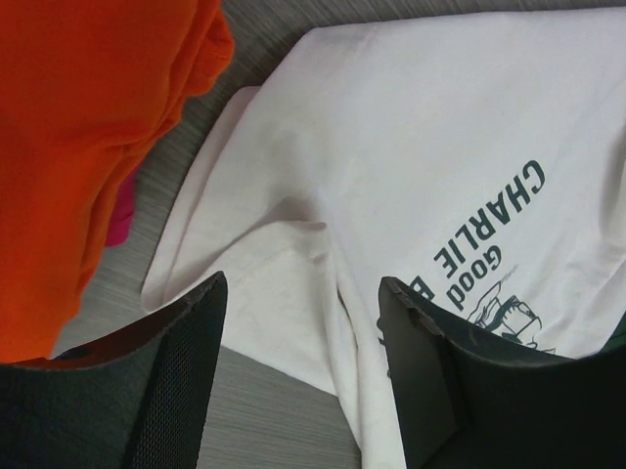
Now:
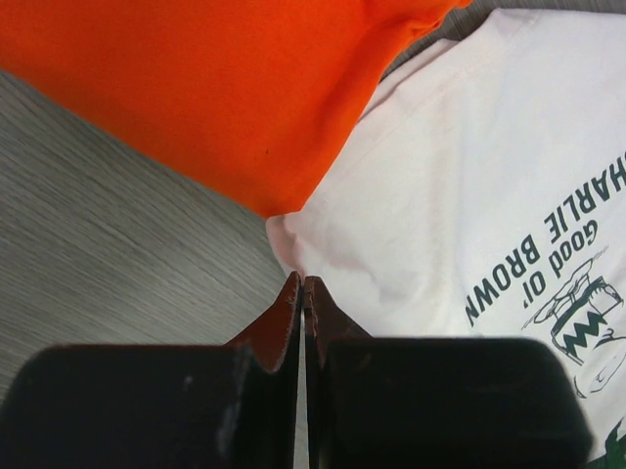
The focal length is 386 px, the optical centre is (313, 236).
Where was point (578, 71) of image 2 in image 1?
[448, 90]
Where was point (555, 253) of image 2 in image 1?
[453, 287]
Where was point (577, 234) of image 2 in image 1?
[477, 263]
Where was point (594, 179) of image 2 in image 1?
[489, 203]
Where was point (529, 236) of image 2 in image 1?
[418, 278]
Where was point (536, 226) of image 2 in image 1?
[424, 266]
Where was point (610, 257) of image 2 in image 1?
[522, 274]
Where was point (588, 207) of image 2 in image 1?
[486, 233]
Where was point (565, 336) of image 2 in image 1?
hidden
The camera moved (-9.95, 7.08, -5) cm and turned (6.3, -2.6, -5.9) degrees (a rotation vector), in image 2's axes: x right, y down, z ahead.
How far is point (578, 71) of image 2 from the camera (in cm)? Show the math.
In image 1: (448, 90)
Lens distortion: small
With the camera's turn undone = (448, 90) rotated by (-6.3, 2.6, 5.9) degrees = (475, 150)
Shift in x = 475 − 578 = -103 px
Pixels from centre = 475 − 313 = 162 px
Depth = (focal length × move right − pixels from centre × move ahead) ÷ shift = (386 × (-9.95) − 162 × (-5)) ÷ (-103) = (-3840.7 − (-810)) ÷ (-103) = -3030.7 ÷ (-103) = 29.4 cm
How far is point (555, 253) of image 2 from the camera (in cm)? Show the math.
In image 1: (453, 287)
Lens distortion: small
With the camera's turn undone = (453, 287) rotated by (-6.3, 2.6, 5.9) degrees = (468, 348)
Shift in y = 348 − 253 = 95 px
Pixels from centre = 348 − 236 = 112 px
Depth = (focal length × move down − pixels from centre × move ahead) ÷ shift = (386 × 7.08 − 112 × (-5)) ÷ 95 = (2732.88 − (-560)) ÷ 95 = 3292.88 ÷ 95 = 34.7 cm
